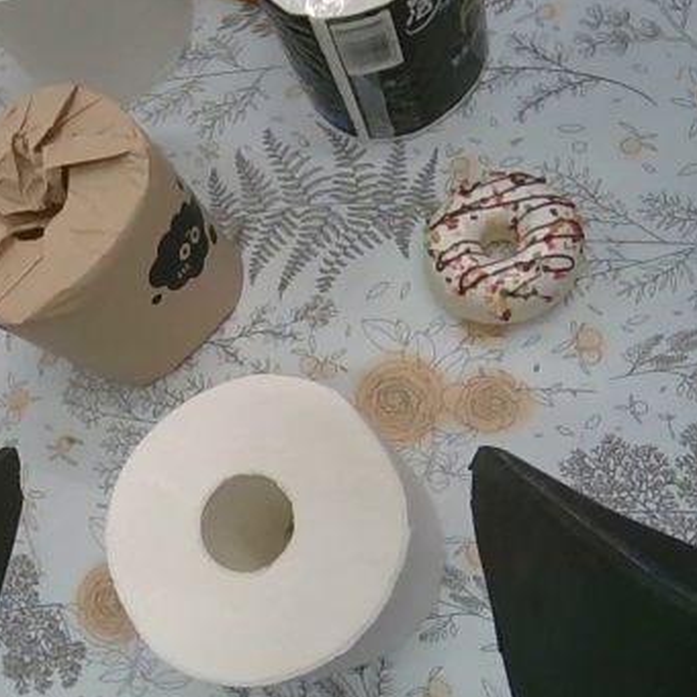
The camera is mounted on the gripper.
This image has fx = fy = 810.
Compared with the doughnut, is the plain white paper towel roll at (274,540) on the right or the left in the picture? left
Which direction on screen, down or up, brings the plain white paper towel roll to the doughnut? up
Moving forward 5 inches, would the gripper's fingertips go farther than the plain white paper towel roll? yep
